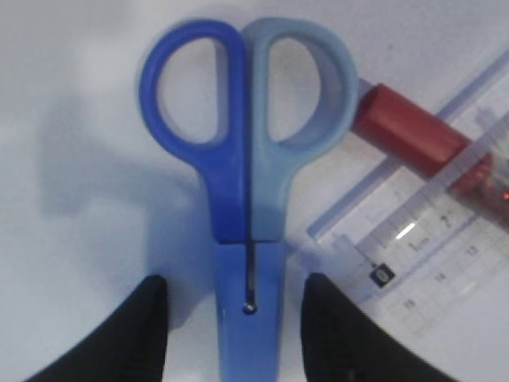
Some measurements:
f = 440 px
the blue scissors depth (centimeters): 10.8
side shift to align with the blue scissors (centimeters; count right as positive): 0.3
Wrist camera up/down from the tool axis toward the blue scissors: up
